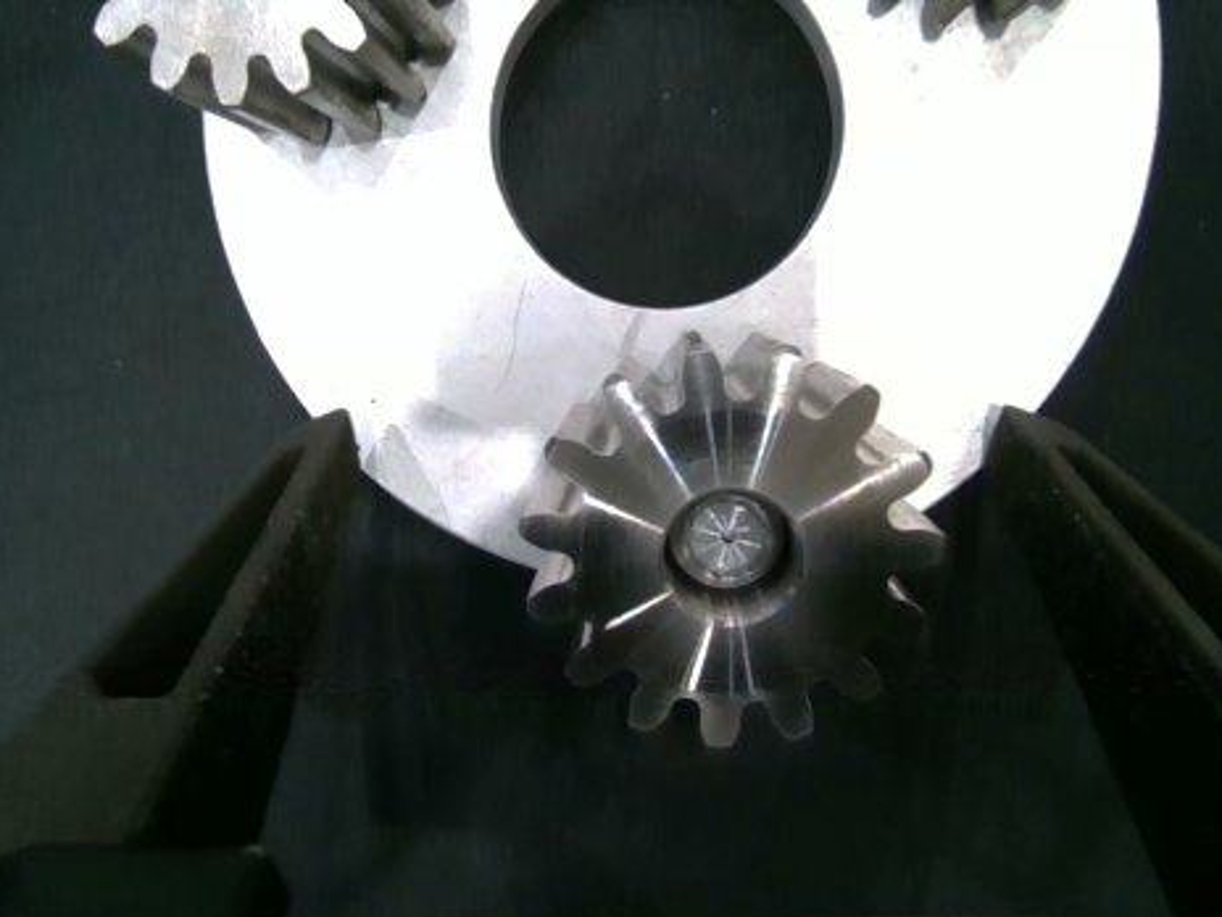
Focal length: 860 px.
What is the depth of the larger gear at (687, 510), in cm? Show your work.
True size ≈ 4.6 cm
Opposite edges: (565, 426), (872, 639)
Size in pixels = √((872 − 565)² + (639 − 426)²) = 374 px
Depth = focal length × true size ÷ size in pixels = 860 × 4.6 ÷ 374 = 10.6 cm
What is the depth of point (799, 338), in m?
0.12
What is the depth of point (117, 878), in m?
0.06
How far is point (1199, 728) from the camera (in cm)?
8.0
